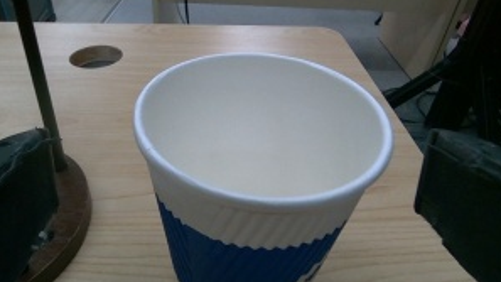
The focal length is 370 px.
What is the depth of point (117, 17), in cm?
223.6
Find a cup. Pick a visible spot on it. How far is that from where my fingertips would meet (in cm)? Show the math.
Where the fingertips would meet: pixel (233, 140), depth ~ 11.2 cm
Cup: pixel (263, 132), depth ~ 16.2 cm
Forward = object depth - fingertip depth = 16.2 - 11.2 = 5.0 cm
Right of the fingertips ~ 1.7 cm
Down from the fingertips ~ -0.1 cm
Straight-line distance = sqrt(forward**2 + right**2 + down**2) = sqrt(5.0**2 + 1.7**2 + (-0.1)**2) = 5.3 cm
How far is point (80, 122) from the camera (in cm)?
26.4
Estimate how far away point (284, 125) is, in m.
0.16
